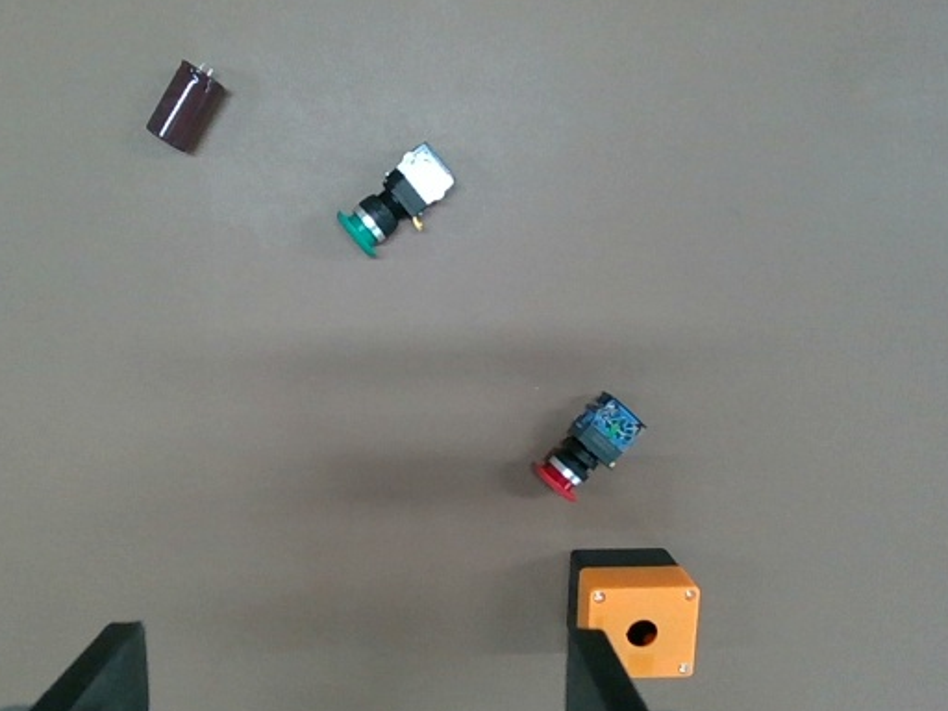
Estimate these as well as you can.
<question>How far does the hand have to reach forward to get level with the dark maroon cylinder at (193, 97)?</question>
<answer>32.4 centimetres</answer>
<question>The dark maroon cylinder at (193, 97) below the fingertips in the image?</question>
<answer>no</answer>
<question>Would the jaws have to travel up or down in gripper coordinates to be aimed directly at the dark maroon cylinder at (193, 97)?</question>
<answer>up</answer>
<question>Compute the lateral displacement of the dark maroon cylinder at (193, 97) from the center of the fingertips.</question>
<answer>12.6 centimetres left</answer>
